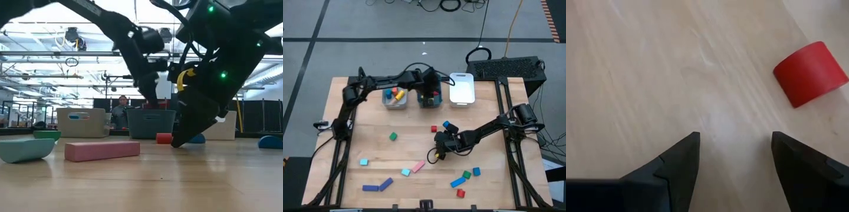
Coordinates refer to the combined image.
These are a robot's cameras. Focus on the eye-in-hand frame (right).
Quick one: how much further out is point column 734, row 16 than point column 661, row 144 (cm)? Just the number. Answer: 2.4
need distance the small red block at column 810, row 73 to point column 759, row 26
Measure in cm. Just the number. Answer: 4.8
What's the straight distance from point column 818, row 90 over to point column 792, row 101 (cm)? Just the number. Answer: 1.6
